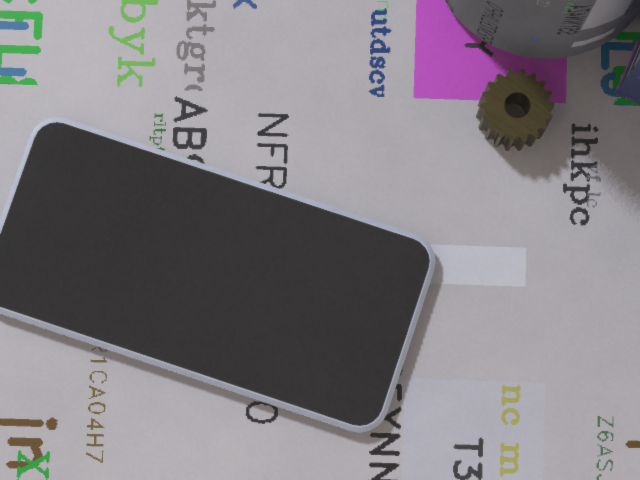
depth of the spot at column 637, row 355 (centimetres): 72.5
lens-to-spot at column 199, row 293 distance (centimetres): 71.9
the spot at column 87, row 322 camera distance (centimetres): 71.8
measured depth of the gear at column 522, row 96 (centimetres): 72.0
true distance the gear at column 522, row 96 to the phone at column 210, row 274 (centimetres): 12.0
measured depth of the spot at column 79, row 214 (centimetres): 72.3
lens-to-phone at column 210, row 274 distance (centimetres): 72.0
